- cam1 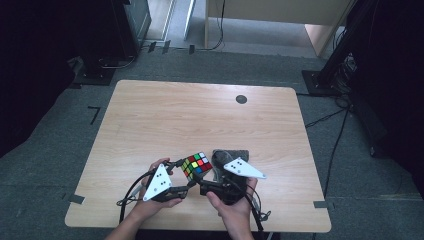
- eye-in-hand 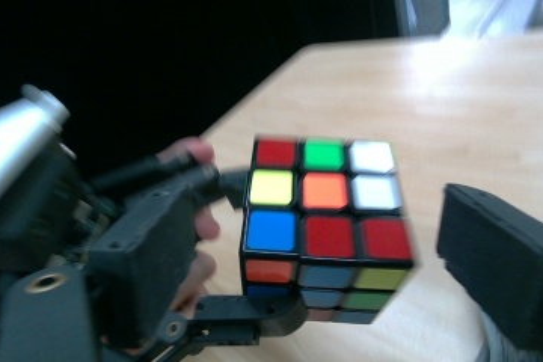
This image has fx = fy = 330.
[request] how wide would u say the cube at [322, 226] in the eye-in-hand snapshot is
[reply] 2.1 inches
